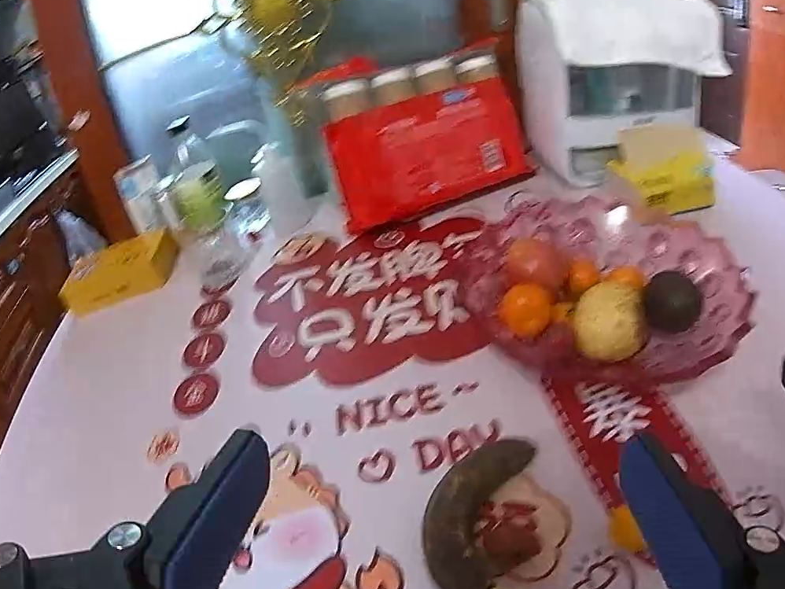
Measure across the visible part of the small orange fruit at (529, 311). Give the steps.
Real size ≈ 4.4 cm
Edge pixels: (508, 290), (546, 327)
Size in the image = √((546 − 508)² + (327 − 290)²) = 53 px
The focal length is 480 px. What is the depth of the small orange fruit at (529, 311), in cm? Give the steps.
Depth = focal length × real size / size in the image = 480 × 4.4 / 53 = 39.8 cm
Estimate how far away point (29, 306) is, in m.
1.225
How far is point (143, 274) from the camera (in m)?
0.601
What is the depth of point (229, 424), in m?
0.412
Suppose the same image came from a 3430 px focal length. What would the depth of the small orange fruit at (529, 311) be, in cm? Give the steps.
Depth = focal length × real size / size in the image = 3430 × 4.4 / 53 = 284.8 cm
